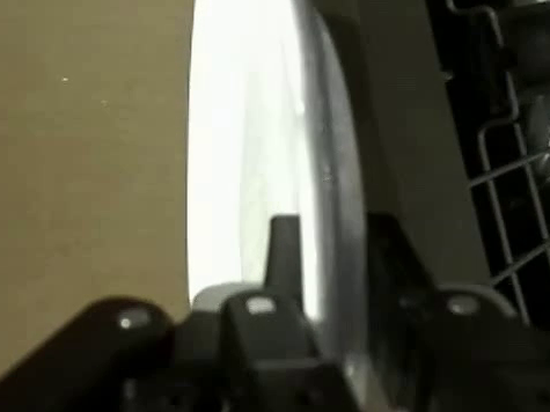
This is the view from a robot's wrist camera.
Operator: Compute the depth of the plate at pixel (233, 66) in camera coordinates.
Robot: 25.5 cm.
Operator: Compute the depth of point (99, 348) in camera coordinates.
Robot: 11.4 cm.
Operator: Compute the depth of point (29, 186) in camera coordinates.
Robot: 39.8 cm.
Operator: Compute the depth of point (49, 72) in camera coordinates.
Robot: 36.9 cm.
